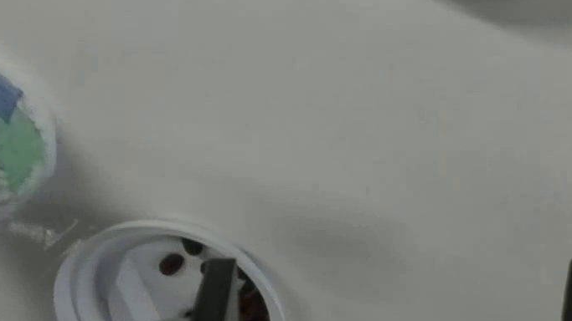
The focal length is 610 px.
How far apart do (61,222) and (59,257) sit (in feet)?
0.06

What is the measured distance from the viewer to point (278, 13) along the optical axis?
194mm

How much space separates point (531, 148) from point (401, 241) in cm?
5.4

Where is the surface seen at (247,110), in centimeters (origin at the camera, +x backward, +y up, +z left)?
(-20.8, 1.7, 1.3)

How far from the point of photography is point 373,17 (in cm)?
18.8

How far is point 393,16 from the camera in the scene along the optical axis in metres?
0.19

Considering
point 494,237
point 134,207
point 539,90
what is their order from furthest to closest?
point 134,207, point 494,237, point 539,90

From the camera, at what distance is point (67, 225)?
24.4cm

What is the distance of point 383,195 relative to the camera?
0.21 m

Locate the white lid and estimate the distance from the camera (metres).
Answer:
(165,288), 0.245 metres

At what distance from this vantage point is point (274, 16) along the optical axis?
19.4 cm

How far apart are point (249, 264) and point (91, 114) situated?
79mm

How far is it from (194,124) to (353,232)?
6.8 cm

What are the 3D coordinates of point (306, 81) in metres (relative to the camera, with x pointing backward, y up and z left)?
(-0.201, 0.025, -0.006)

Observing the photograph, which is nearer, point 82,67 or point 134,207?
point 82,67

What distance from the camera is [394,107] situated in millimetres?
199

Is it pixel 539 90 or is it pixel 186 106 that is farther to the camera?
pixel 186 106

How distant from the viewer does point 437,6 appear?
0.603ft
